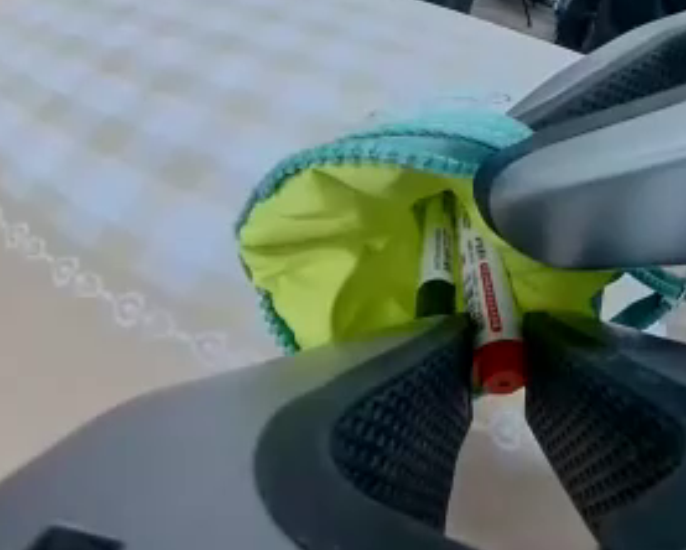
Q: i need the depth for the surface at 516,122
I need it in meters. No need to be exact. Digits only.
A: 0.07
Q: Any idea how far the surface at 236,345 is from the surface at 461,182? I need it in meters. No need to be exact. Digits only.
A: 0.17
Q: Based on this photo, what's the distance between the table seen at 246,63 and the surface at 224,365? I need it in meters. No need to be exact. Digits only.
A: 0.25
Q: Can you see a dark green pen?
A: Yes
